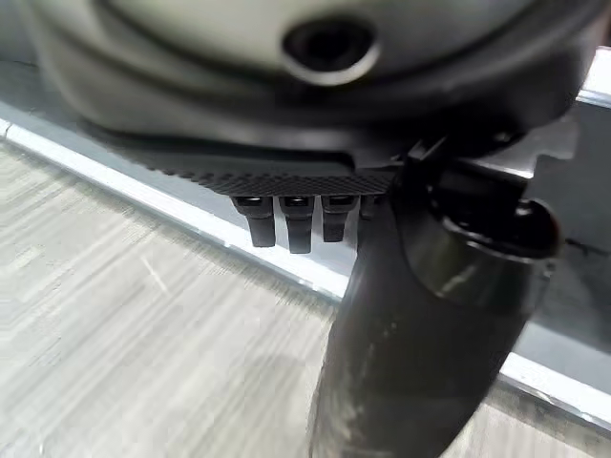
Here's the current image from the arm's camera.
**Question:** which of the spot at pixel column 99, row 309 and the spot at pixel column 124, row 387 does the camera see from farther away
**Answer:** spot at pixel column 99, row 309

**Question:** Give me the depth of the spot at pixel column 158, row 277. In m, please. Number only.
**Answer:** 0.62

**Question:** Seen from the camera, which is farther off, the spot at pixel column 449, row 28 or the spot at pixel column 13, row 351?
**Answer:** spot at pixel column 13, row 351

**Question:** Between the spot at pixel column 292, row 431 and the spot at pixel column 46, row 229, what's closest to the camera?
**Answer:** spot at pixel column 292, row 431

